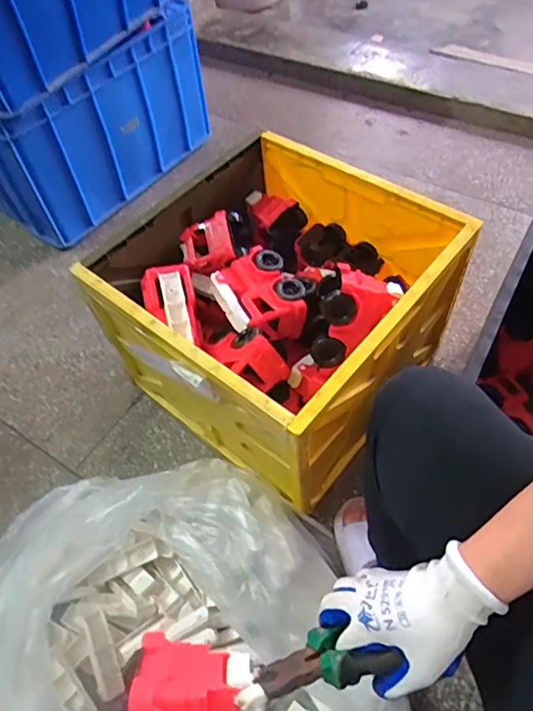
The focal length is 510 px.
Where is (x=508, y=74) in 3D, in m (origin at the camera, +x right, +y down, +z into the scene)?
(0.710, -0.823, 1.493)

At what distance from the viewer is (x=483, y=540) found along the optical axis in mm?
411

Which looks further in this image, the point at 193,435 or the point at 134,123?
the point at 134,123

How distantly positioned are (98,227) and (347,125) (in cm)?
78.5

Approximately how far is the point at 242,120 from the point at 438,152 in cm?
57.9

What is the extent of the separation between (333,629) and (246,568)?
0.29 m

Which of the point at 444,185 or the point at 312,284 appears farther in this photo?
the point at 444,185

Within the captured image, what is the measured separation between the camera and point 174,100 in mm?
1343

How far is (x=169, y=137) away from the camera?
139.5 centimetres

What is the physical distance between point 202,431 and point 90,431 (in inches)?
9.40

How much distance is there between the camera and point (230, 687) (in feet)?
1.34

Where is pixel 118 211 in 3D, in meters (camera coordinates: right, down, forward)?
(-0.392, -0.380, 1.349)

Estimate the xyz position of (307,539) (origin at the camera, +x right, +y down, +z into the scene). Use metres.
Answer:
(0.063, 0.285, 0.791)

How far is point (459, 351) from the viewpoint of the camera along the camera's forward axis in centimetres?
104.2

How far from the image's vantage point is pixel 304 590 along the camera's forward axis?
71.6 cm

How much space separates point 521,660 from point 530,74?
5.067 ft

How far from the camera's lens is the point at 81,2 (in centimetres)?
96.7

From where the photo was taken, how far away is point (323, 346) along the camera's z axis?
724 millimetres

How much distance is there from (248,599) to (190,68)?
4.133 feet

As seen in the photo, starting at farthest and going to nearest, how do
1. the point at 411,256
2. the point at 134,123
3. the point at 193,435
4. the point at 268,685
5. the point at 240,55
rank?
the point at 240,55 > the point at 134,123 > the point at 193,435 > the point at 411,256 > the point at 268,685

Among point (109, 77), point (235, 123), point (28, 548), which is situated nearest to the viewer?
point (28, 548)

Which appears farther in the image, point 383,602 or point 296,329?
point 296,329

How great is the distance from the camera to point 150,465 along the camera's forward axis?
0.94 m
